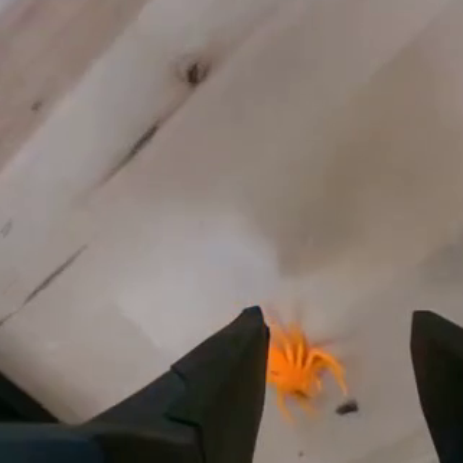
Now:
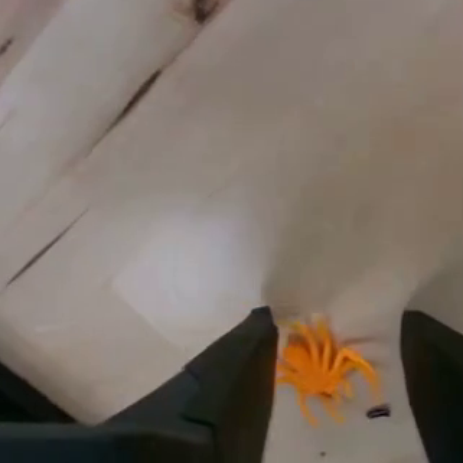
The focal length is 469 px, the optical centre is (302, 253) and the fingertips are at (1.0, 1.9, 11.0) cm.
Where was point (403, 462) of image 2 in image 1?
[370, 456]
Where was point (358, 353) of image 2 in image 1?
[327, 352]
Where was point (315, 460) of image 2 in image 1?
[294, 460]
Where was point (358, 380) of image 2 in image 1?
[328, 377]
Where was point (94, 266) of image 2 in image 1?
[100, 285]
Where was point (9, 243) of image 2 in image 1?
[27, 266]
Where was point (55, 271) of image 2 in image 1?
[66, 291]
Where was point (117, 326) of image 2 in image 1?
[116, 339]
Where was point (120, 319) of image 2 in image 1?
[119, 332]
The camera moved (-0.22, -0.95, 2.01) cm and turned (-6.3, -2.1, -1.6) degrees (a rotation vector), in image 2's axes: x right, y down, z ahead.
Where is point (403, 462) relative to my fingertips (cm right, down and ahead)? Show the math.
In image 1: (370, 456)
Lens distortion: small
With the camera's turn undone = (370, 456) rotated by (6.3, 2.1, 1.6) degrees = (380, 400)
Parallax in y = 400 − 462 = -62 px
Pixels from centre = 400 − 253 = 147 px
Depth = (focal length × move down − pixels from centre × move ahead) ÷ parallax = (469 × (-0.95) − 147 × 2.01) ÷ (-62) = (-445.55 − 295.47) ÷ (-62) = -741.02 ÷ (-62) = 12.0 cm
Right of the camera = (x − centre x) × depth ÷ focal length = (403 − 302) × 12.0 ÷ 469 = 2.6 cm
Down from the camera = (y − centre y) × depth ÷ focal length = (462 − 253) × 12.0 ÷ 469 = 5.3 cm
From the fingertips = (right, down, depth) − fingertips = (2.6, 5.3, 12.0) − (1.0, 1.9, 11.0) = (1.6, 3.4, 1.0) cm
Is that point where the fingertips would close? no
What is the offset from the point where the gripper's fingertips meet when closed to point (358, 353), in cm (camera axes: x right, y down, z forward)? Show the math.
In image 1: (327, 352)
Lens distortion: small
With the camera's turn undone = (327, 352) rotated by (6.3, 2.1, 1.6) degrees = (342, 300)
Parallax in y = 300 − 353 = -53 px
Pixels from centre = 300 − 253 = 47 px
Depth = (focal length × move down − pixels from centre × move ahead) ÷ parallax = (469 × (-0.95) − 47 × 2.01) ÷ (-53) = (-445.55 − 94.47) ÷ (-53) = -540.02 ÷ (-53) = 10.2 cm
Right of the camera = (x − centre x) × depth ÷ focal length = (358 − 302) × 10.2 ÷ 469 = 1.2 cm
Down from the camera = (y − centre y) × depth ÷ focal length = (353 − 253) × 10.2 ÷ 469 = 2.2 cm
From the fingertips = (right, down, depth) − fingertips = (1.2, 2.2, 10.2) − (1.0, 1.9, 11.0) = (0.2, 0.3, -0.8) cm
Is that point where the fingertips would close? yes
